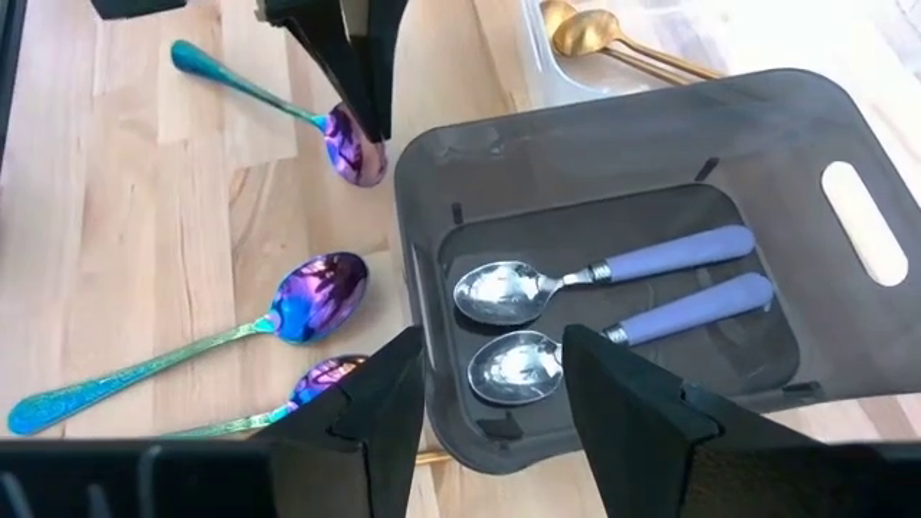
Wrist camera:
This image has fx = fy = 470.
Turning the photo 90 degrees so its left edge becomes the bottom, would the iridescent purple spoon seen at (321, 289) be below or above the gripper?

below

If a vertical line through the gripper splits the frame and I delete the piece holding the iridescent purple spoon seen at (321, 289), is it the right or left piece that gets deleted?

left

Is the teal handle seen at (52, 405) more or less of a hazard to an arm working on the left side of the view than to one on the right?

more

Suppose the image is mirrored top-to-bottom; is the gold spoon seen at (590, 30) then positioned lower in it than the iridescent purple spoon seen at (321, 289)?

yes

